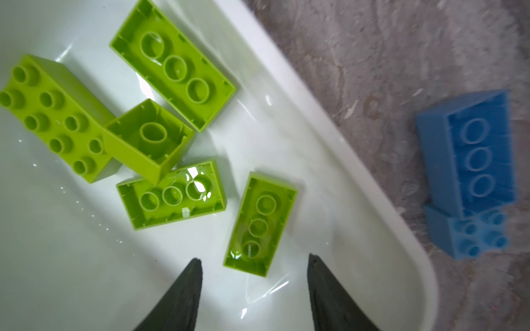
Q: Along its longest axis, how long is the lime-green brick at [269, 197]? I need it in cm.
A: 6.5 cm.
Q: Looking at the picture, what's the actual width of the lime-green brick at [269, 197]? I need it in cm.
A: 3.2 cm.
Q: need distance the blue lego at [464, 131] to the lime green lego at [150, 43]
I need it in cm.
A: 18.0 cm.
